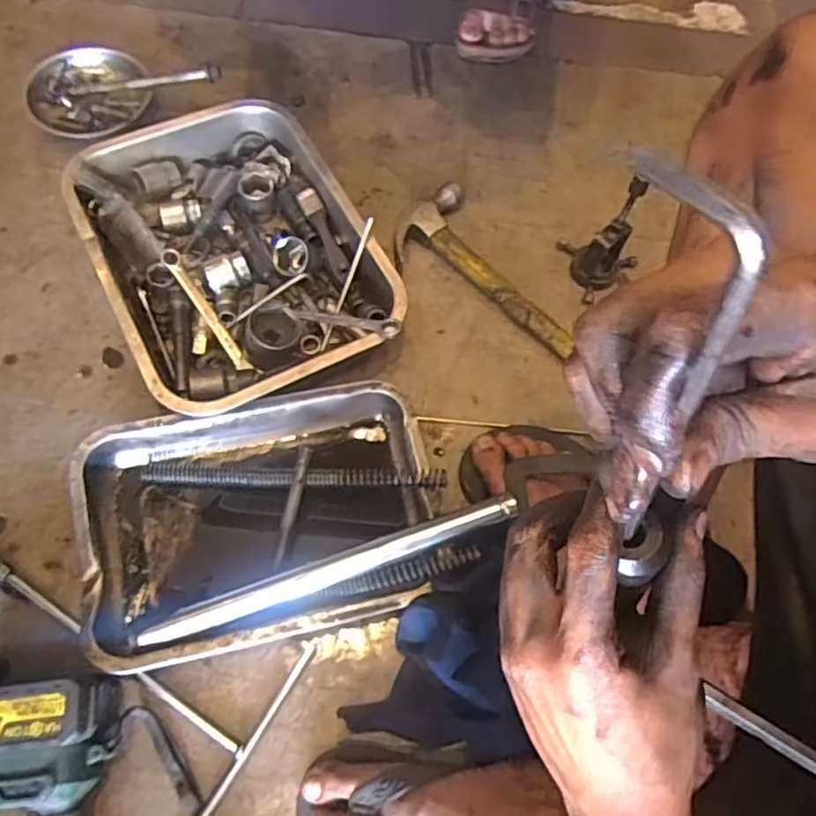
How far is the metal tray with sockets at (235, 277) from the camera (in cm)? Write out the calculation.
Endpoints: (176, 118), (294, 385)
Actual size ~ 31.1 cm
Size in the image = sqrt((294 - 176)**2 + (385 - 118)**2) = 292 px
Focal length ~ 660 px
Depth = focal length * actual size / size in the image = 660 * 31.1 / 292 = 70.3 cm
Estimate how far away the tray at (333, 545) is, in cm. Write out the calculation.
Endpoints: (85, 599), (515, 506)
Actual size ~ 39.6 cm
Size in the image = sqrt((515 - 85)**2 + (599 - 506)**2) = 440 px
Depth = focal length * actual size / size in the image = 660 * 39.6 / 440 = 59.4 cm
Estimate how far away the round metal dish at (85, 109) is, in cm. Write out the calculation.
Endpoints: (25, 93), (153, 93)
Actual size ~ 15.8 cm
Size in the image = 153 - 25 = 128 px
Depth = focal length * actual size / size in the image = 660 * 15.8 / 128 = 81.5 cm
